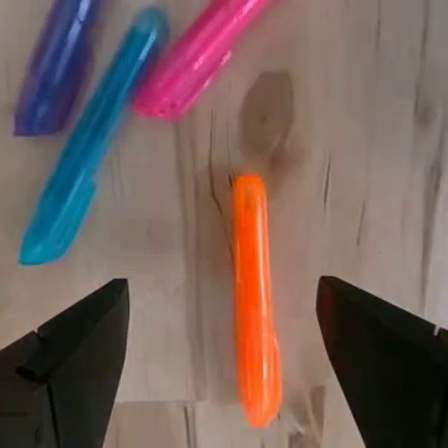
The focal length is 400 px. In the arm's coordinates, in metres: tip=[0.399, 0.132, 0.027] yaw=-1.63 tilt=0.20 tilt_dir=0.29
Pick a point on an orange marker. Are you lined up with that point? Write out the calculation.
Orange marker: at (255, 336)
Where the gripper would land: (227, 262)
Offset right in the picture ~ 0.009 m
Offset up in the picture ~ -0.023 m
Picture right, in the arm's axes = (cos(yaw), sin(yaw)) = (cos(-1.63), sin(-1.63)) = (-0.059, -0.998)
Picture up, in the arm's axes = (-sin(yaw), cos(yaw)) = (0.998, -0.059)
Move = offset right * picture right + offset up * picture up = 0.009 * (-0.059, -0.998) + (-0.023) * (0.998, -0.059) = (-0.023, -0.008) m
Target = tip + move = (0.399, 0.132) + (-0.023, -0.008) = (0.376, 0.124) m
Distance to move = sqrt((-0.023)**2 + (-0.008)**2) = 0.024 m
Lined up (within 0.02 m)? 0.024 >= 0.02, so no
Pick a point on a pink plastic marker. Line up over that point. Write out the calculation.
Pink plastic marker: at (184, 74)
Where the gripper would land: (227, 262)
Offset right in the picture ~ -0.015 m
Offset up in the picture ~ 0.060 m
Picture right, in the arm's axes = (cos(yaw), sin(yaw)) = (cos(-1.63), sin(-1.63)) = (-0.059, -0.998)
Picture up, in the arm's axes = (-sin(yaw), cos(yaw)) = (0.998, -0.059)
Move = offset right * picture right + offset up * picture up = -0.015 * (-0.059, -0.998) + 0.060 * (0.998, -0.059) = (0.061, 0.011) m
Target = tip + move = (0.399, 0.132) + (0.061, 0.011) = (0.460, 0.143) m
Distance to move = sqrt(0.061**2 + 0.011**2) = 0.062 m
Lined up before the move (within 0.02 m)? 0.062 >= 0.02, so no
